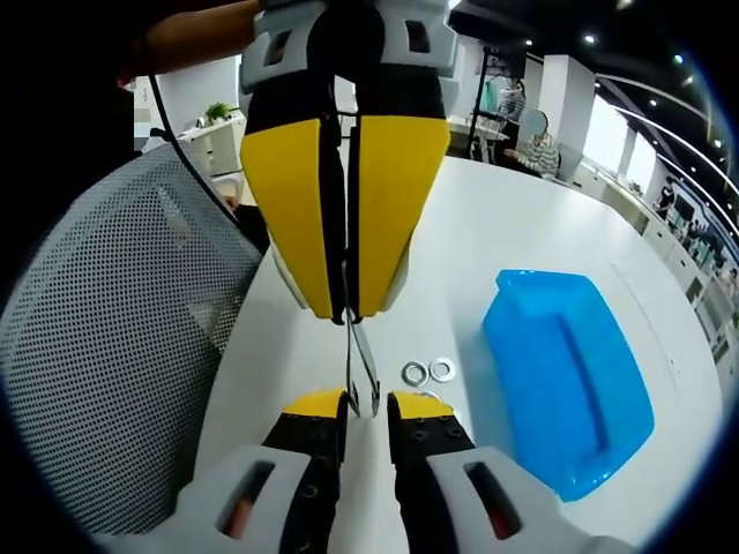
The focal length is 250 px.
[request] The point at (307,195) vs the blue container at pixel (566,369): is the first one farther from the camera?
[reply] Nope
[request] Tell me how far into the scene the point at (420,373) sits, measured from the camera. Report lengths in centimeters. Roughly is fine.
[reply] About 16 centimeters
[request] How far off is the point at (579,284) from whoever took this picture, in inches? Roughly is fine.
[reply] About 7 inches
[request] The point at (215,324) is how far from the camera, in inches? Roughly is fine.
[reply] About 7 inches
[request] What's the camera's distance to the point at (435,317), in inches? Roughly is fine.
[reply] About 8 inches
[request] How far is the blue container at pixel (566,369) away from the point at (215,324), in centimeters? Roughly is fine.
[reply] About 32 centimeters
